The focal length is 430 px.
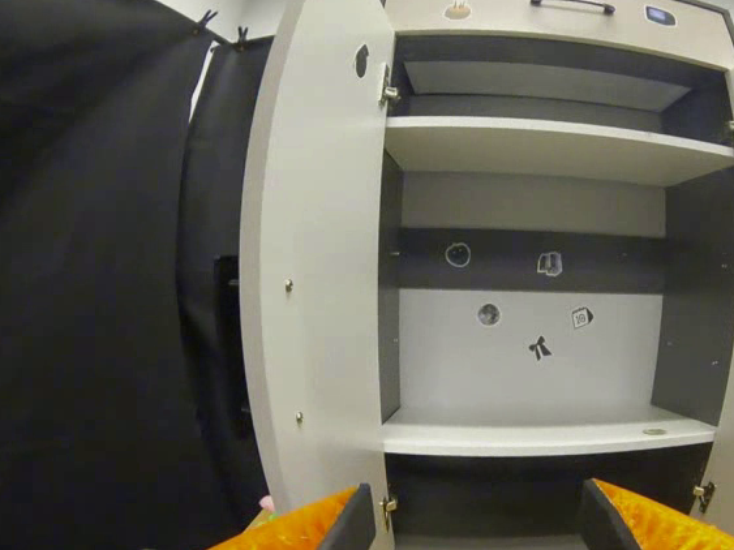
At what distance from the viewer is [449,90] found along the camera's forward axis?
23.41 inches

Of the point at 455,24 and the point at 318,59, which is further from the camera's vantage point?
the point at 455,24

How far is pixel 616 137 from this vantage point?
35.7 cm

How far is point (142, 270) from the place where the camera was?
85.6cm

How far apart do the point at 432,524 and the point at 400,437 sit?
0.738 ft

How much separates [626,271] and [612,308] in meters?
0.07

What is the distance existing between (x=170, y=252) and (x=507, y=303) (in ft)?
2.51

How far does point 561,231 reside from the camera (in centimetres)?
60.4

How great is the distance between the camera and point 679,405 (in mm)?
433

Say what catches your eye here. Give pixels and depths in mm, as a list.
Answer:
- shoe cabinet (557, 12): 358 mm

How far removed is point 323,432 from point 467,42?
18.79 inches

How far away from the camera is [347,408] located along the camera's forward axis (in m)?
0.35

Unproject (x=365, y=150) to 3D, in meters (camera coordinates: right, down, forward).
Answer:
(-0.007, -0.133, 0.380)

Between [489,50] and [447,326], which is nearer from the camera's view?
[489,50]

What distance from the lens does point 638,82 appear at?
0.45 metres

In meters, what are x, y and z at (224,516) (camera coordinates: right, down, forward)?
(-0.440, 0.701, 0.910)

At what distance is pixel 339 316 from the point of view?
1.105 ft

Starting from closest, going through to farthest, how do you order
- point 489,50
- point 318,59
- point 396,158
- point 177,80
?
point 318,59
point 489,50
point 396,158
point 177,80
